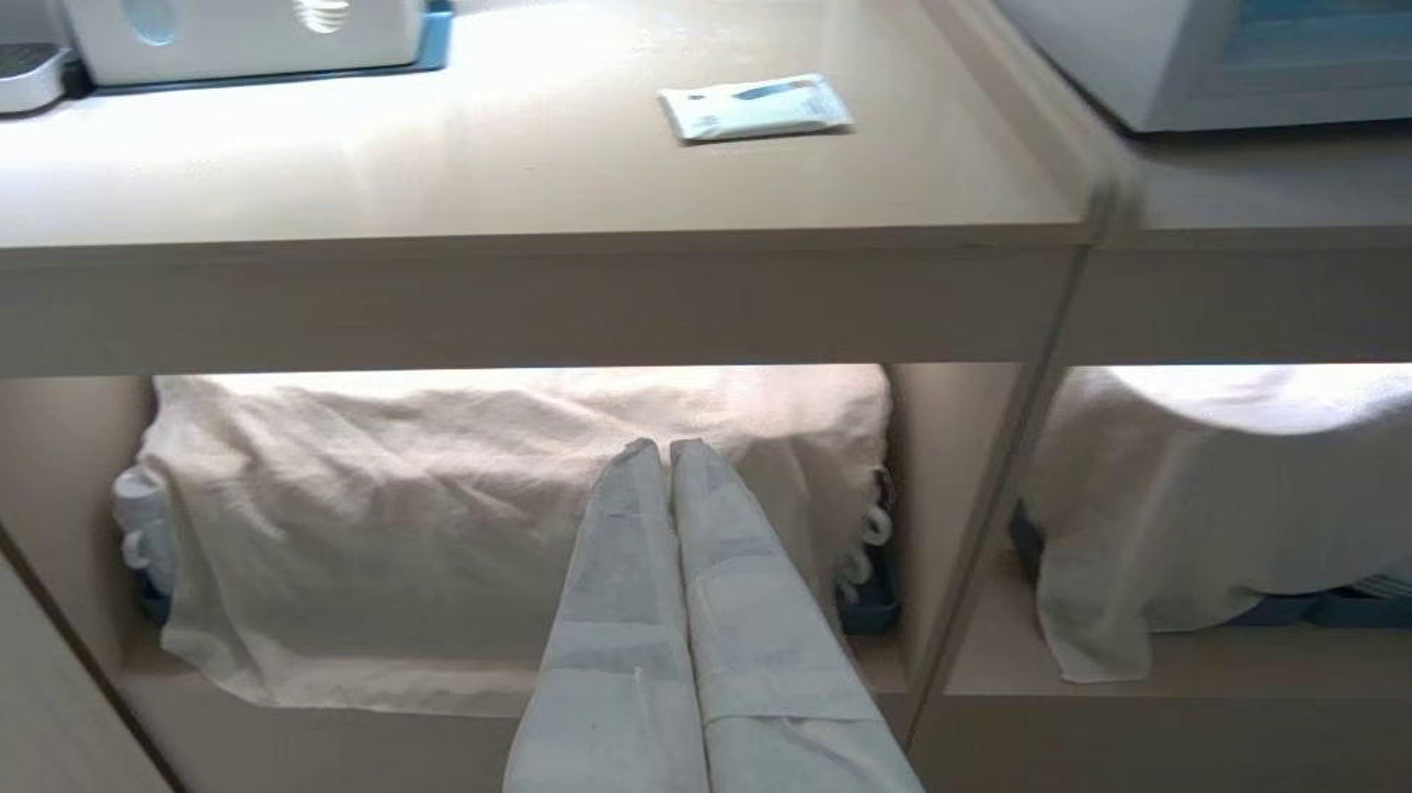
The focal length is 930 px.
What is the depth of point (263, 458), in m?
0.921
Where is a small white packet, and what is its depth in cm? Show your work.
Pixel: (792, 104)
Opposite edges: (670, 118), (841, 100)
Size in the image = √((841 - 670)² + (118 - 100)²) = 172 px
Actual size ≈ 12.5 cm
Depth = focal length × actual size / size in the image = 930 × 12.5 / 172 = 67.6 cm
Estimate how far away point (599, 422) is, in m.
0.916
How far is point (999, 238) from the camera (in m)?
0.557
